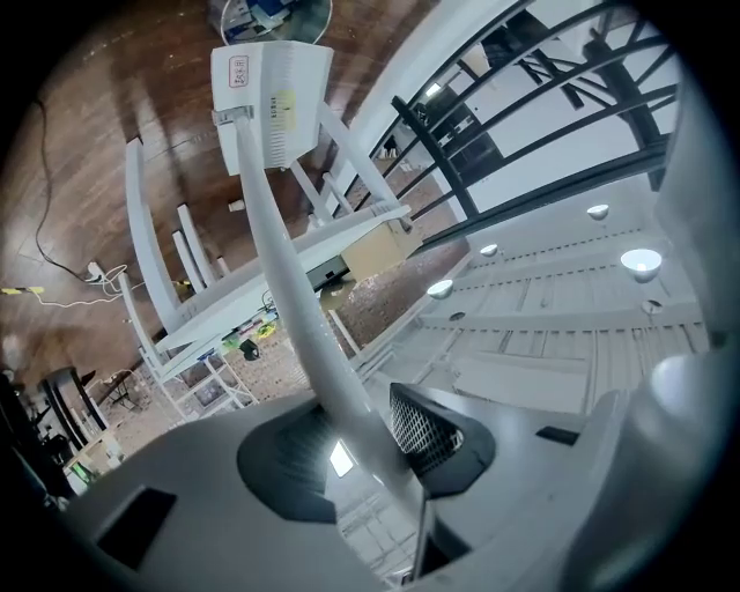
Comparing the surface at 303,384 with the surface at 511,254, the object at greater depth is the surface at 511,254.
The distance between the lens and the surface at 404,357 is 3.52 meters.
Comparing the surface at 482,263 and the surface at 355,150, the smaller distance from the camera belongs to the surface at 355,150.
By my estimate, the surface at 390,338 is 4.05 meters from the camera.
